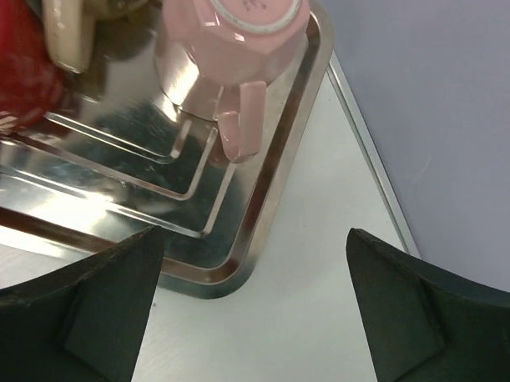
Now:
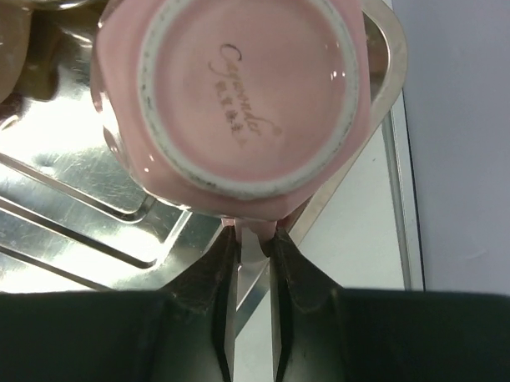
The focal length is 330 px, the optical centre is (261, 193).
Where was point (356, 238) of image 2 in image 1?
[335, 161]
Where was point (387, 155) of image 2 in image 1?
[339, 96]
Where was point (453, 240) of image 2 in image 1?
[409, 158]
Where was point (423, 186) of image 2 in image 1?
[375, 127]
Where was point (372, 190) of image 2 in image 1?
[336, 123]
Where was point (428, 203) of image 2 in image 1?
[383, 138]
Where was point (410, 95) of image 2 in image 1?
[345, 63]
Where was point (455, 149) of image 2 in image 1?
[385, 86]
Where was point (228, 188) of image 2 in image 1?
[246, 33]
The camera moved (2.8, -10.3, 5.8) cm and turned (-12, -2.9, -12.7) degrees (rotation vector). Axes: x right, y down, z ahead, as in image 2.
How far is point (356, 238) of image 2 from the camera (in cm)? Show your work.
In image 1: (335, 161)
Lens distortion: small
Without the rotation = (335, 161) rotated by (12, 2.9, 12.7) degrees = (369, 109)
Disparity in y = 109 - 238 = -129 px
Pixels from centre = 109 - 193 = -84 px
Depth = (focal length * move down - pixels from centre * move ahead) / disparity = (330 * (-10.3) - (-84) * 5.8) / (-129) = (-3399 - (-487.2)) / (-129) = -2911.8 / (-129) = 22.6 cm
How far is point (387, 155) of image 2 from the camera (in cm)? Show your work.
In image 1: (339, 96)
Lens distortion: small
Without the rotation = (339, 96) rotated by (12, 2.9, 12.7) degrees = (394, 37)
Disparity in y = 37 - 155 = -118 px
Pixels from centre = 37 - 193 = -156 px
Depth = (focal length * move down - pixels from centre * move ahead) / disparity = (330 * (-10.3) - (-156) * 5.8) / (-118) = (-3399 - (-904.8)) / (-118) = -2494.2 / (-118) = 21.1 cm
